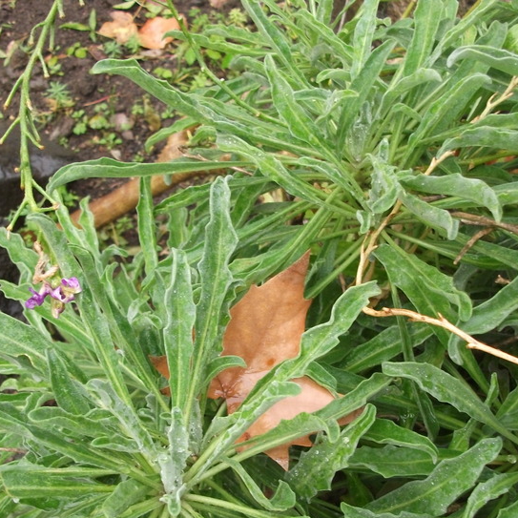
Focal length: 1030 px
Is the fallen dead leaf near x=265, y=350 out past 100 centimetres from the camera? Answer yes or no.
No
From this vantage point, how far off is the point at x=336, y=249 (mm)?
About 791 millimetres
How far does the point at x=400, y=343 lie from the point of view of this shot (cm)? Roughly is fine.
About 75 centimetres
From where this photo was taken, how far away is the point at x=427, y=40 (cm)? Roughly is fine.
About 73 centimetres
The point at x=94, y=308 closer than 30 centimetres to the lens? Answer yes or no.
No
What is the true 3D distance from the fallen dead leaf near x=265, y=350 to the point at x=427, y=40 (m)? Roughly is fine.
About 0.25 metres
